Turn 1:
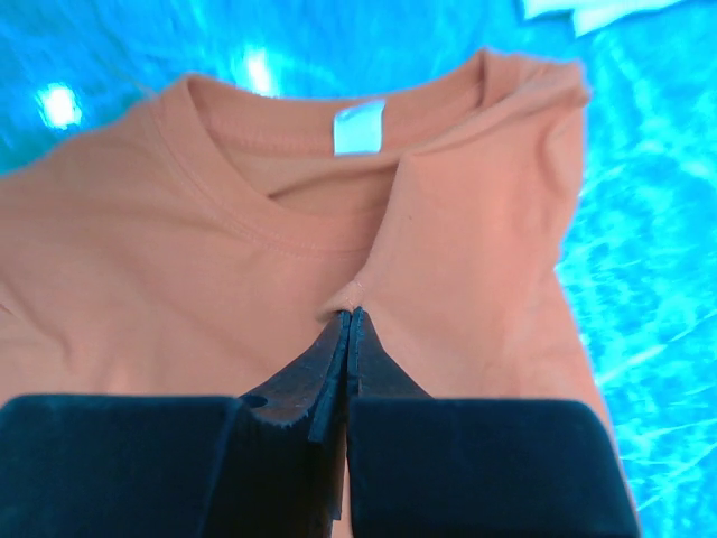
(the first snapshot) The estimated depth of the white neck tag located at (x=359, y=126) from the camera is 23.5cm.
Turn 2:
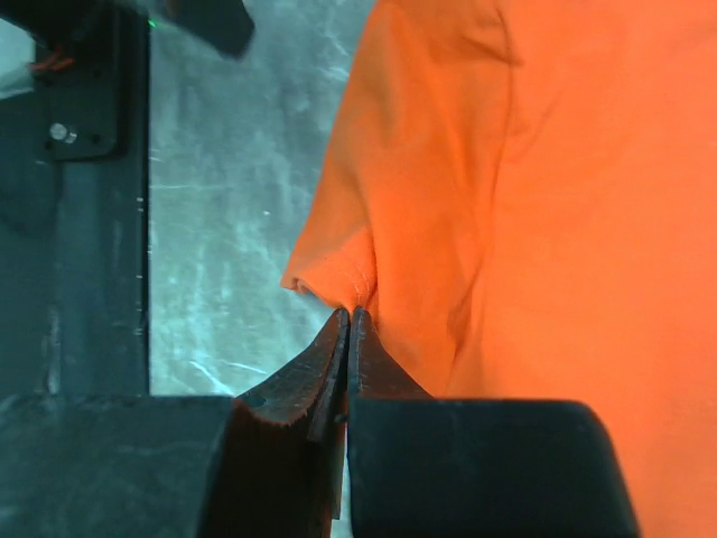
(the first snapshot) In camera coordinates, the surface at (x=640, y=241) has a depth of 29.8cm.
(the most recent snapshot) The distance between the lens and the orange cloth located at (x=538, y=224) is 19.8cm.
